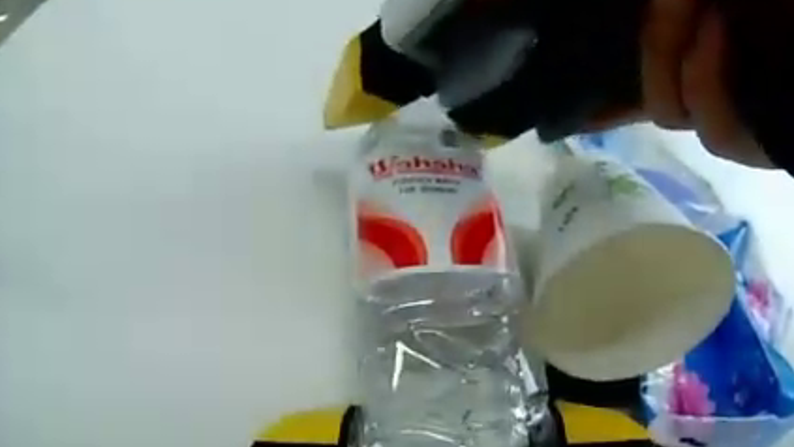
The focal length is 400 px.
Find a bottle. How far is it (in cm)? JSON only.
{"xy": [457, 423], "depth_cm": 9.4}
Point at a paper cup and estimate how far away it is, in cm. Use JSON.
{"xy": [631, 284], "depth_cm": 10.6}
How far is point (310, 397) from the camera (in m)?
0.129
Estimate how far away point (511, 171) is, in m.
0.218
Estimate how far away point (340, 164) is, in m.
0.188
